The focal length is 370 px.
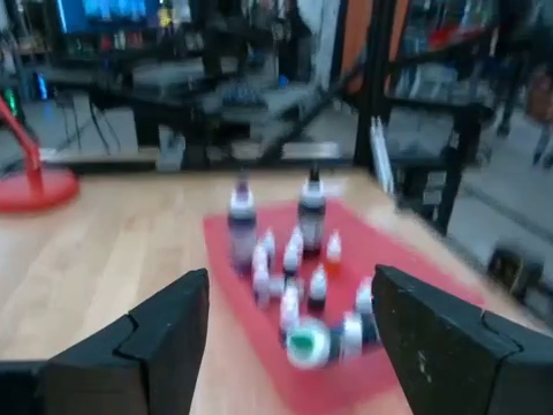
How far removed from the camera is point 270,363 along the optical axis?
31.7cm

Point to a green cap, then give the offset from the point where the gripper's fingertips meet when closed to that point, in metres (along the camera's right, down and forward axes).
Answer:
[308,344], offset (0.019, 0.078, 0.158)

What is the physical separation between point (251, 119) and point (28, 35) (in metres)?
3.975

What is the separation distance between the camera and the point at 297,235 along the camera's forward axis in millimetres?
466

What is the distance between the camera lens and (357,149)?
814mm

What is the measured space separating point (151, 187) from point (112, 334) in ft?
2.199

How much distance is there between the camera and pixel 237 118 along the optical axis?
3.334ft

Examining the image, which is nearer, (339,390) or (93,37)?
(339,390)

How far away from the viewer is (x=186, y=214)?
0.606 meters

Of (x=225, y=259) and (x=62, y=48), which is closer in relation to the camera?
(x=225, y=259)

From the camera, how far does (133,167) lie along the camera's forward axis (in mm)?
754

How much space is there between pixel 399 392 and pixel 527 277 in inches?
8.32

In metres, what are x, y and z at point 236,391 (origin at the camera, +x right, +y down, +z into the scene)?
(-0.034, 0.157, 0.314)

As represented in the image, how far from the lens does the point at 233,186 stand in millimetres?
723

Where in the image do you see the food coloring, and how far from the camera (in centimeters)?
[293, 268], 44.0 centimeters

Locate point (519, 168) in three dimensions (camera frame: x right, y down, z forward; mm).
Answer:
(2103, -335, 3364)

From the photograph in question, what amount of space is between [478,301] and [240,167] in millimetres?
548

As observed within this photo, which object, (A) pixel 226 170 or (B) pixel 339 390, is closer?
(B) pixel 339 390

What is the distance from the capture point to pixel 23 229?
53.1 cm
